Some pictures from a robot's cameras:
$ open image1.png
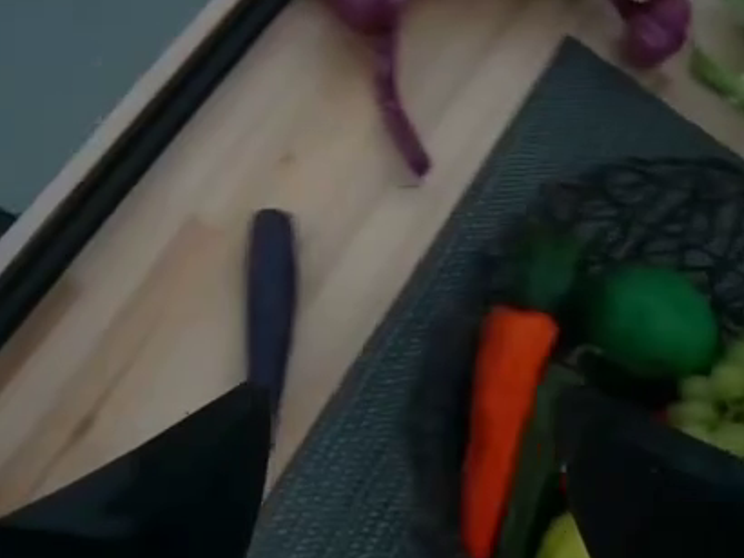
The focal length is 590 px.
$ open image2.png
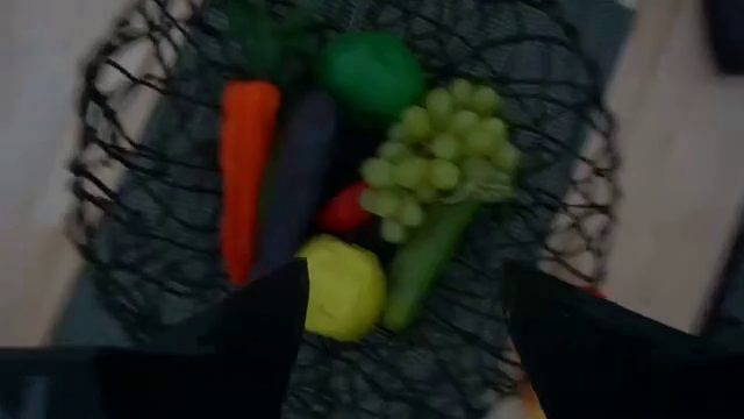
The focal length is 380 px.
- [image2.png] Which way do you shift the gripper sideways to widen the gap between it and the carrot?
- Right
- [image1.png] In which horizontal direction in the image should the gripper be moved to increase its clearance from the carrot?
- Left
